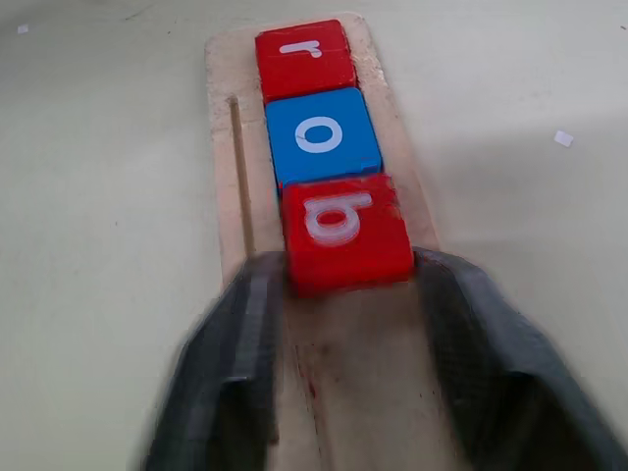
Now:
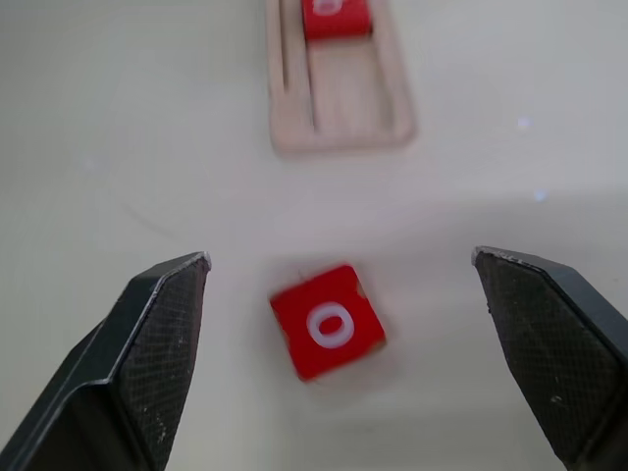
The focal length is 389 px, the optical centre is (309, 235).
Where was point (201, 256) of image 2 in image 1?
on the gripper
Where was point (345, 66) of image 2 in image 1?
[376, 353]
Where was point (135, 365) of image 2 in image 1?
on the gripper
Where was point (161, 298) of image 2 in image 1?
on the gripper
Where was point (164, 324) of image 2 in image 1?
on the gripper
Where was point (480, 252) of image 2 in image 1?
on the gripper
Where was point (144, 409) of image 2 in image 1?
on the gripper
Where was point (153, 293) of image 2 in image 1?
on the gripper
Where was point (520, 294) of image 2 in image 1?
on the gripper
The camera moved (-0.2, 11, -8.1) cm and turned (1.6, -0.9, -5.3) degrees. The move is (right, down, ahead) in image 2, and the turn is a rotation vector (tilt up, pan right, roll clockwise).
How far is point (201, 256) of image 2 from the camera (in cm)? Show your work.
In image 1: it moves with the camera, so can't triangulate
Depth ≈ 9.7 cm
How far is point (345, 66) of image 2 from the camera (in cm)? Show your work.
In image 1: (376, 353)
Lens distortion: small
Without the rotation = (376, 353) rotated by (-1.6, 0.9, 5.3) degrees = (371, 371)
Parallax in y = 371 − 66 = 305 px
Pixels from centre = 371 − 235 = 136 px
Depth = (focal length × move down − pixels from centre × move ahead) ÷ parallax = (389 × 11 − 136 × (-8.1)) ÷ 305 = (4279 − (-1101.6)) ÷ 305 = 5380.6 ÷ 305 = 17.6 cm
